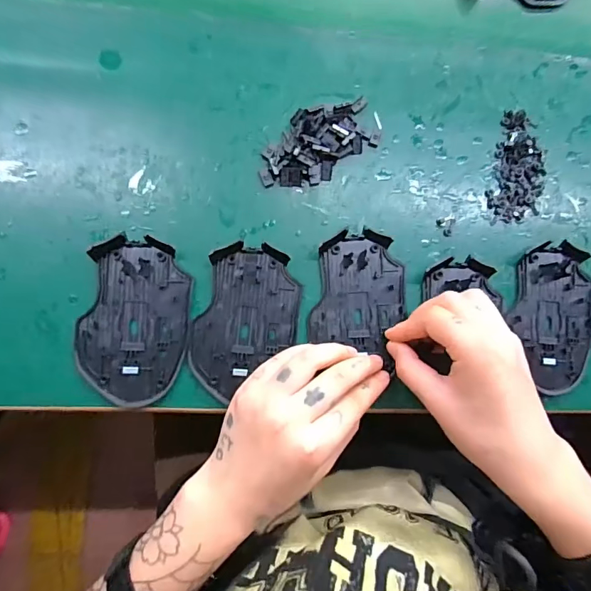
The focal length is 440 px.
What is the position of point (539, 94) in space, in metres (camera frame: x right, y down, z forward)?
(0.206, -0.170, 0.358)

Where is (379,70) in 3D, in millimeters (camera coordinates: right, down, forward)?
(68, -180, 344)

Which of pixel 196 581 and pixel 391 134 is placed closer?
pixel 196 581

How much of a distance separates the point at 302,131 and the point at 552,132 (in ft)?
0.696

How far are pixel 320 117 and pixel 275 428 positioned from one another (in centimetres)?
23.0

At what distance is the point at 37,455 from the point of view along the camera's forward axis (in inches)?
39.38

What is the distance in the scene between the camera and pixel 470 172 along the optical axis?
1.139 feet

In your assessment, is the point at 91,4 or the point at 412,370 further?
the point at 91,4

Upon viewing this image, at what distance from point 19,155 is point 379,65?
0.278 meters

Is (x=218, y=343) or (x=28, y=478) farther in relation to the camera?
(x=28, y=478)

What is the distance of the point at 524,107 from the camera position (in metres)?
0.352

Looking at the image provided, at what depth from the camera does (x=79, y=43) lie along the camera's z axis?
32.8 centimetres

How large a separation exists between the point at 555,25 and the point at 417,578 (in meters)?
0.453

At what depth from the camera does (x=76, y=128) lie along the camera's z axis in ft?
1.063

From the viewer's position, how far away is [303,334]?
0.324 m

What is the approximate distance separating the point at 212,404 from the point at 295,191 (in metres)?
0.170

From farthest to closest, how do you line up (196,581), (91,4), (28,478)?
1. (28,478)
2. (91,4)
3. (196,581)

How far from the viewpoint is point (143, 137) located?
327mm

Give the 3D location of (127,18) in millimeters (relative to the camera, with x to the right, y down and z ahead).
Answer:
(-126, -209, 332)

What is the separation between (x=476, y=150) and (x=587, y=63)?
0.134 m

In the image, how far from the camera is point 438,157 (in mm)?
346

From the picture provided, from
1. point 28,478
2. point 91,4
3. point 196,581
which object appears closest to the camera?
point 196,581

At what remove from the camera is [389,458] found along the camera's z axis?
1.428 feet
